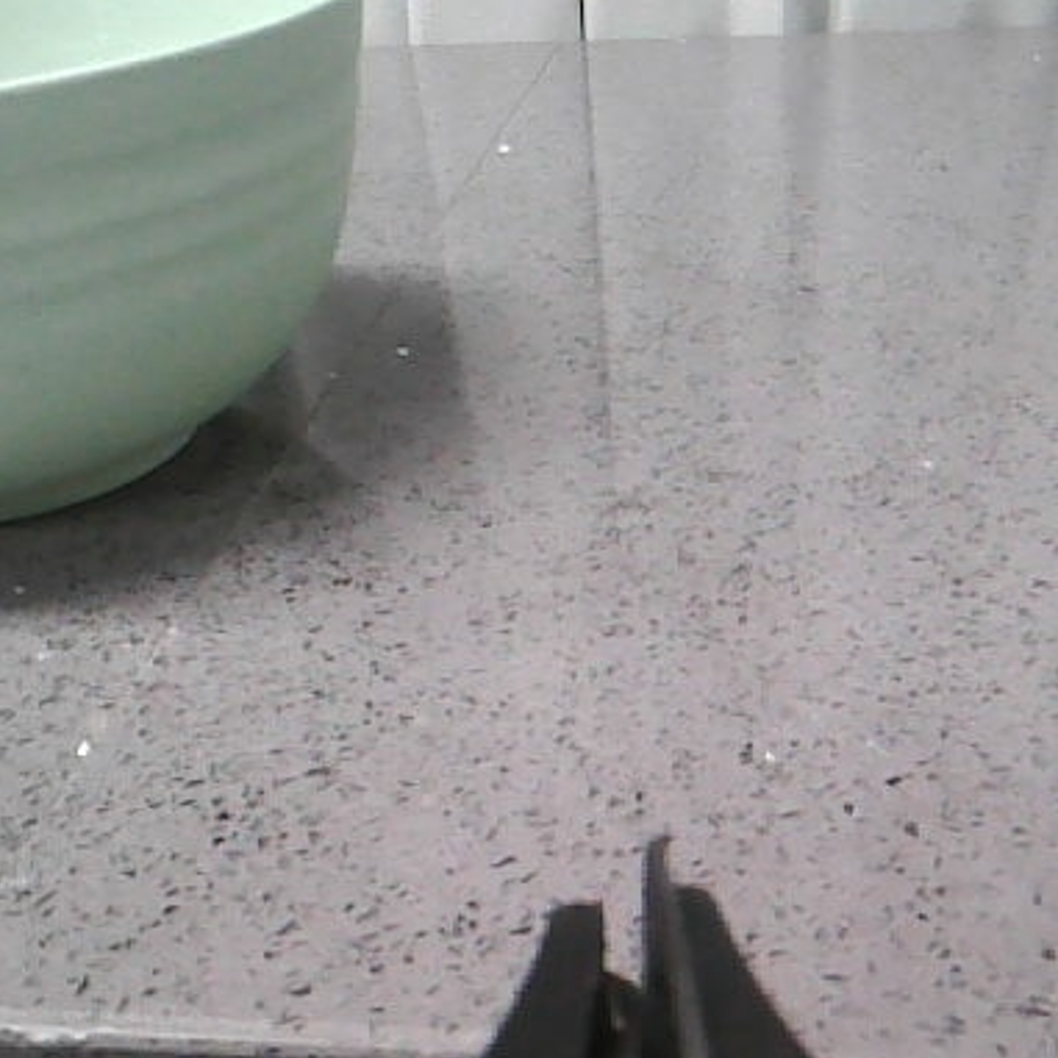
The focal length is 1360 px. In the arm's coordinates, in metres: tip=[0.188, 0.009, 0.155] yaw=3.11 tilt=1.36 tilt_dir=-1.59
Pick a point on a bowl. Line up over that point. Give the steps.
Bowl: at (12, 273)
Going straight down, the gripper lands: below the picture
Offset right in the picture ≈ -0.102 m
Offset up in the picture ≈ 0.145 m
Picture right, in the arm's axes = (cos(yaw), sin(yaw)) = (cos(3.11), sin(3.11)) = (-1.000, 0.032)
Picture up, in the arm's axes = (-sin(yaw), cos(yaw)) = (-0.032, -1.000)
Move = offset right · picture right + offset up · picture up = -0.102 · (-1.000, 0.032) + 0.145 · (-0.032, -1.000) = (0.097, -0.148) m
New position = tip + move = (0.188, 0.009) + (0.097, -0.148) = (0.285, -0.139) m
Distance to move = √(0.097² + (-0.148)²) = 0.177 m
Lined up already (within 0.02 m)? 0.177 ≥ 0.02, so no
